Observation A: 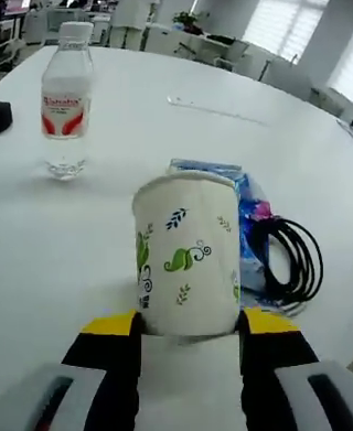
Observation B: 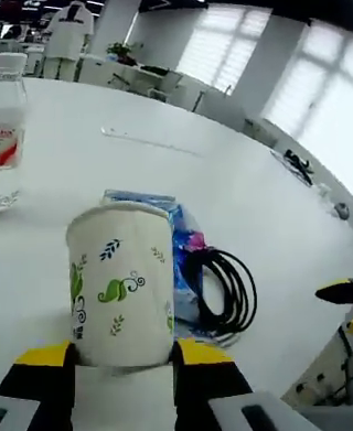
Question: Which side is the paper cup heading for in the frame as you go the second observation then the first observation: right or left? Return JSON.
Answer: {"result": "right"}

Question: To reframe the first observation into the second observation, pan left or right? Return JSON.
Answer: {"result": "right"}

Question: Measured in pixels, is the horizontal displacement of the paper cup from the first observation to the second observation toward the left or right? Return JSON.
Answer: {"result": "left"}

